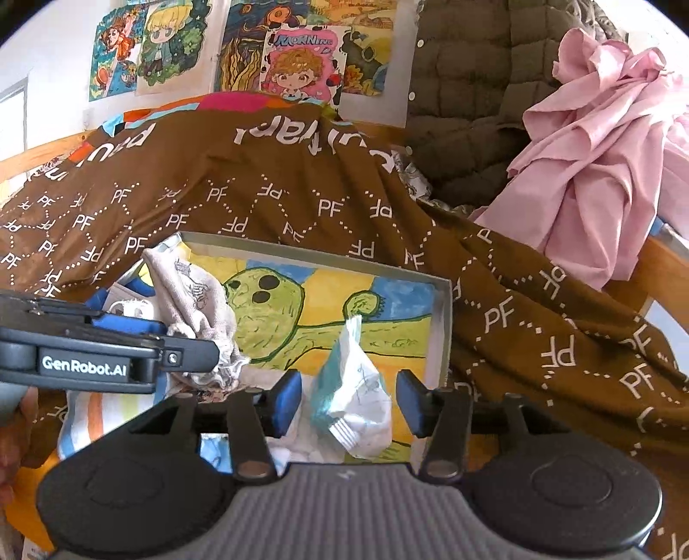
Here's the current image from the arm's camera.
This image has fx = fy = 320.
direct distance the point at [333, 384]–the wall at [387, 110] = 36.4 inches
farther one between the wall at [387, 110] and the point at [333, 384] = the wall at [387, 110]
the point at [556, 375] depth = 7.4 inches
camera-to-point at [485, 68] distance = 17.1 inches
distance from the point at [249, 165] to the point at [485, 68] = 18.1 inches
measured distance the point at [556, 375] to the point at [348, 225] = 12.1 inches
